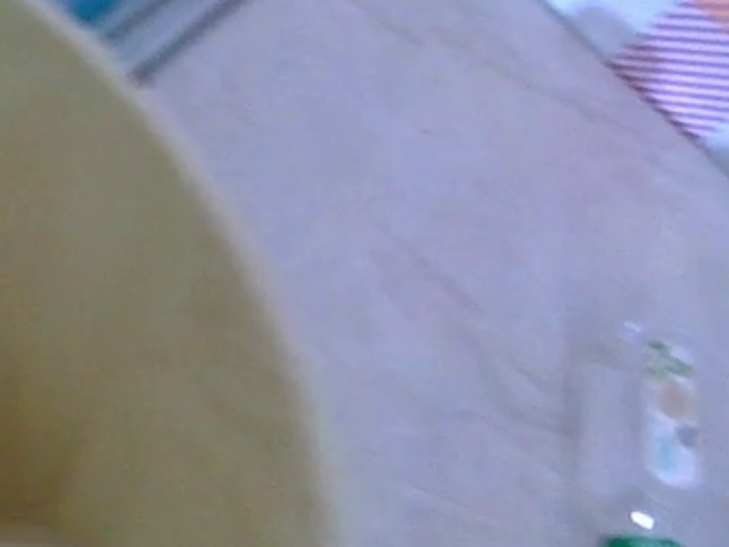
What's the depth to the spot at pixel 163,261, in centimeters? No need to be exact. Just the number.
16
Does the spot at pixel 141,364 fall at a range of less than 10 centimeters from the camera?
Nope.
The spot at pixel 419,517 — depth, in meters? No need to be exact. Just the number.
0.45
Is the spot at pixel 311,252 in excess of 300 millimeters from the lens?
Yep.
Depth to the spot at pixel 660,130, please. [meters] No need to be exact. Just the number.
0.61
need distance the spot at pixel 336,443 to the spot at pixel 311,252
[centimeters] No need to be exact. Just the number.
11
